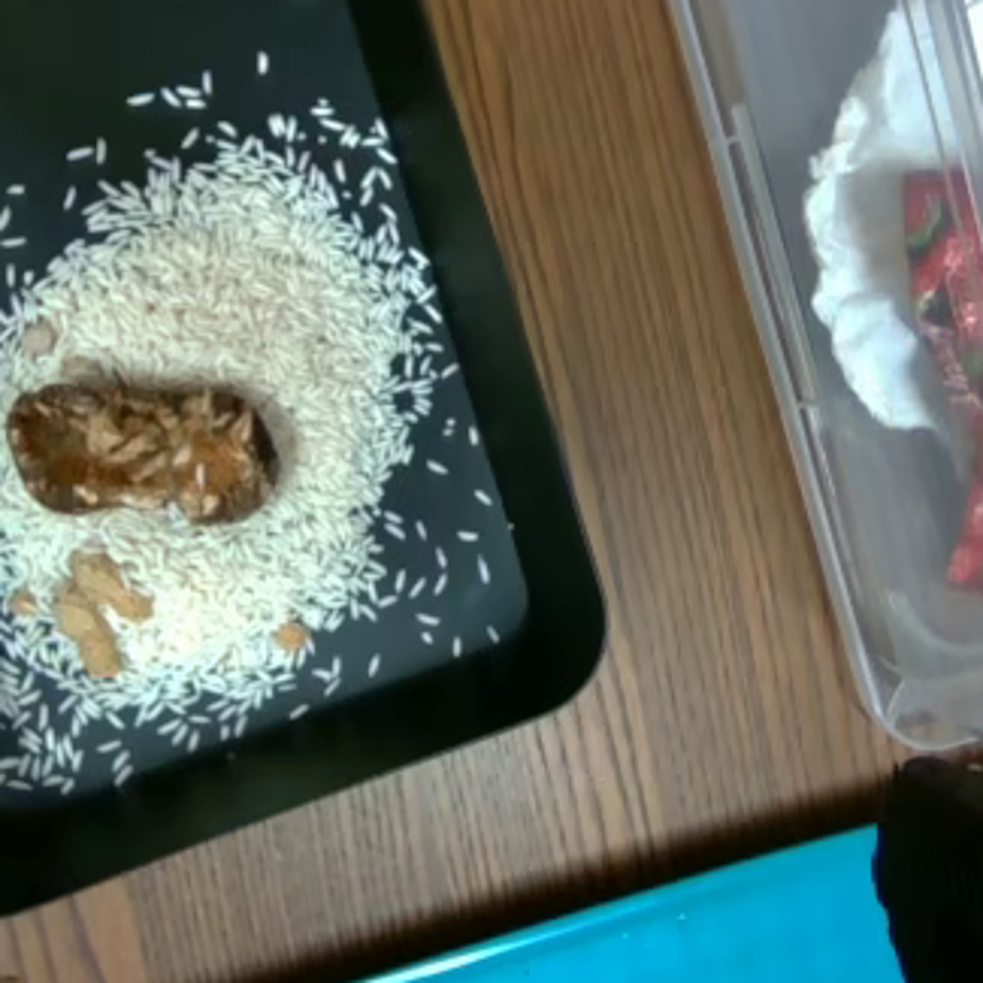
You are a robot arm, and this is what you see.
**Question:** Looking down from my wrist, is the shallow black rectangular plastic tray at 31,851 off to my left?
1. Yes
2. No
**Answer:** 1

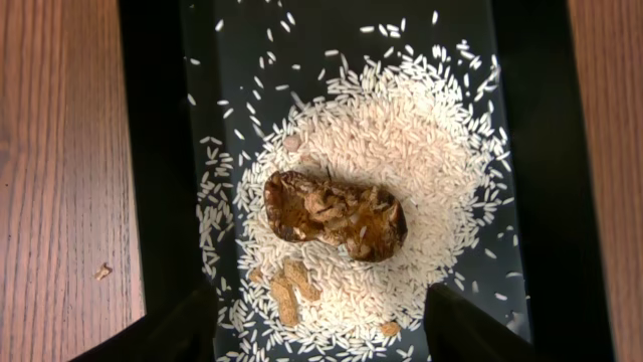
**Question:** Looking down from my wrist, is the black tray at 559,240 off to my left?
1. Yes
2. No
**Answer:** 2

